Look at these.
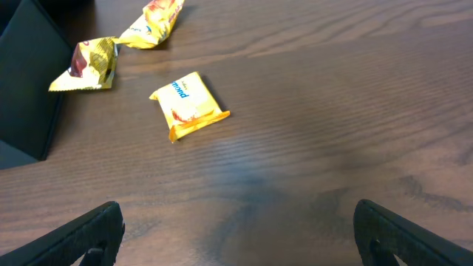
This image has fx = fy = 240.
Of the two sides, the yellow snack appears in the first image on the left.
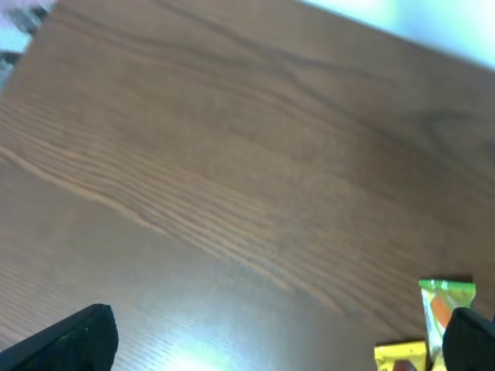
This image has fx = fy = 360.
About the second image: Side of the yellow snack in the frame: right.
